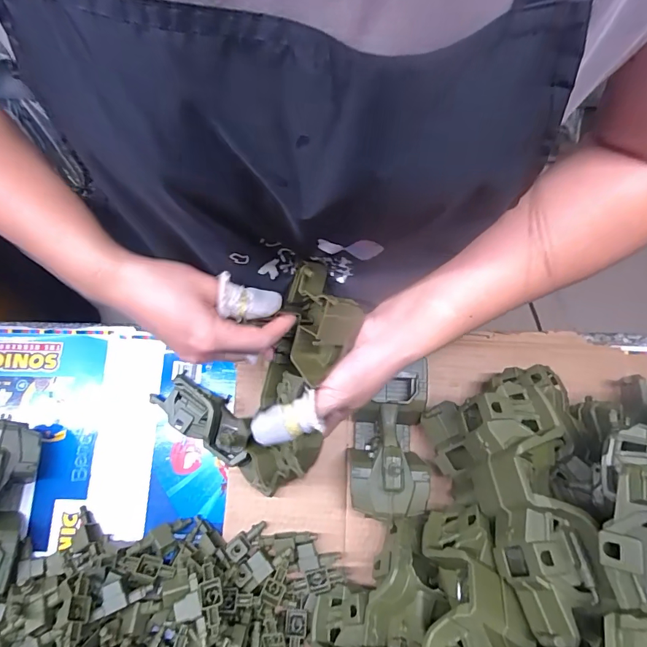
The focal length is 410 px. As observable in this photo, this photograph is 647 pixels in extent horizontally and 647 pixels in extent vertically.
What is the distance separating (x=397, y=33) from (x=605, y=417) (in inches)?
16.51

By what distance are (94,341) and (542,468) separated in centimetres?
49.5

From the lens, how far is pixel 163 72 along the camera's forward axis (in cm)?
15.5

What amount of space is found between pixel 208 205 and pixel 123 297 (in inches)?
3.62

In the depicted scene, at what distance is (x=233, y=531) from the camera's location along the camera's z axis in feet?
1.43

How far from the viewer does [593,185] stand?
0.870 ft

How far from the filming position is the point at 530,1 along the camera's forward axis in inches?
5.62

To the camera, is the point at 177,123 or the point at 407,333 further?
the point at 407,333

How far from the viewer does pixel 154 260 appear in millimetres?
269

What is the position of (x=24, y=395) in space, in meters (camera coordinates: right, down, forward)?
(-0.358, 0.086, 0.464)

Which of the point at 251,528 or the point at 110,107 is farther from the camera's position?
the point at 251,528

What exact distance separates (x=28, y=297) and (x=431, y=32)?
3.522 feet

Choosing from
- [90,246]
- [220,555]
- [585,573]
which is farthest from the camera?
[220,555]

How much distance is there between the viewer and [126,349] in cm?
49.4

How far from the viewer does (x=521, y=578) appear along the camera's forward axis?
309mm

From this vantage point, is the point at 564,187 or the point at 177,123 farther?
the point at 564,187

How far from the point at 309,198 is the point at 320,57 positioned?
2.33 inches

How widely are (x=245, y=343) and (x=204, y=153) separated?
0.432 feet

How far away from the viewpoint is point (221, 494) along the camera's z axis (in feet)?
1.48

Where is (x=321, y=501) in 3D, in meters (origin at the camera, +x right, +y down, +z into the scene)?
(-0.004, 0.198, 0.448)

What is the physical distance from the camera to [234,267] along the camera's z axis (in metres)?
0.28

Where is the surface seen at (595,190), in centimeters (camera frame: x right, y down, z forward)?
(16.3, -7.9, 26.6)

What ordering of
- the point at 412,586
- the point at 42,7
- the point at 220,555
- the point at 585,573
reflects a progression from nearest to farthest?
the point at 42,7
the point at 585,573
the point at 412,586
the point at 220,555
